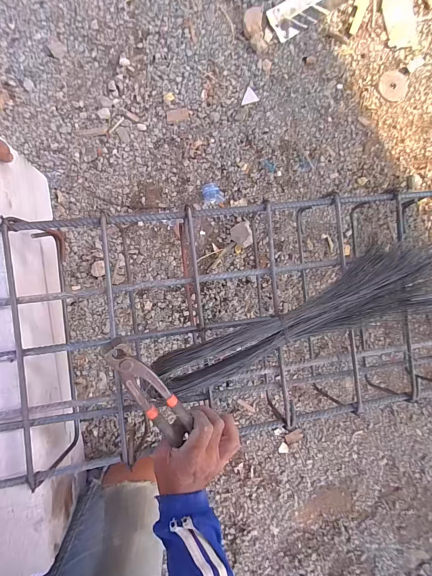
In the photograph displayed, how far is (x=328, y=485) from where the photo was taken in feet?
2.151

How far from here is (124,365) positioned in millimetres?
305

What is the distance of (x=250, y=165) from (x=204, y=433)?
551 millimetres

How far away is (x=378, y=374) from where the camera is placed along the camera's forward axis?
27.60 inches

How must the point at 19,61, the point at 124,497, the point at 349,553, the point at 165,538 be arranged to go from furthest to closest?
the point at 349,553
the point at 19,61
the point at 124,497
the point at 165,538

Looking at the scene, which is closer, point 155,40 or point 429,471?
point 155,40

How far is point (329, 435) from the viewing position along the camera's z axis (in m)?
0.664

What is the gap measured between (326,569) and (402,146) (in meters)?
1.008

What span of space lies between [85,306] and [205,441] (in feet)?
1.221

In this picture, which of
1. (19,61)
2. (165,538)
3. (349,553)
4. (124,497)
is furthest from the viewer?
(349,553)

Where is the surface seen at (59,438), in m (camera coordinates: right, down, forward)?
(-0.254, 0.244, 0.468)

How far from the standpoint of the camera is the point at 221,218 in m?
0.643

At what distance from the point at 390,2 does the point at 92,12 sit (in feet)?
2.305

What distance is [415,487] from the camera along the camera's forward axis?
0.695m

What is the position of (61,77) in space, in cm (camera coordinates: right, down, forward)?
(-31.8, -43.4, 59.6)

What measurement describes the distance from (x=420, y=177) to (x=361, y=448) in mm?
673

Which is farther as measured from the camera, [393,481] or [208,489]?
[393,481]

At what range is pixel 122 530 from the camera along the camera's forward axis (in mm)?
434

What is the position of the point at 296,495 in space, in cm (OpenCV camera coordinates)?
(17.8, 46.3, 64.2)

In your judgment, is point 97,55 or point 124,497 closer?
point 124,497

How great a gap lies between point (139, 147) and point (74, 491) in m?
0.668

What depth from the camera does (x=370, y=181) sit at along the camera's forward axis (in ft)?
2.288

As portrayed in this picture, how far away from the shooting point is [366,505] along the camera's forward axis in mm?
669
